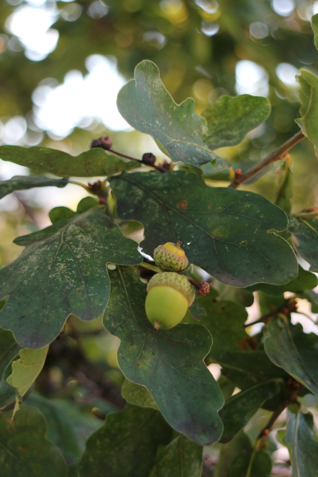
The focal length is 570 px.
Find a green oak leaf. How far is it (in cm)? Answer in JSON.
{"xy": [210, 225], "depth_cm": 25.0}
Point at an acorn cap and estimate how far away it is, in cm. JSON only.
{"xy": [174, 284], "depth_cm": 22.4}
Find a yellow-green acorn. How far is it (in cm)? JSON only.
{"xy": [168, 299], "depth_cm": 21.8}
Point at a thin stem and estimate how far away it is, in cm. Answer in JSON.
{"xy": [269, 159], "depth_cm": 28.1}
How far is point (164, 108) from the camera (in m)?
0.256
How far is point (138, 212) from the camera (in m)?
0.263
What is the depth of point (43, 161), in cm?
26.3
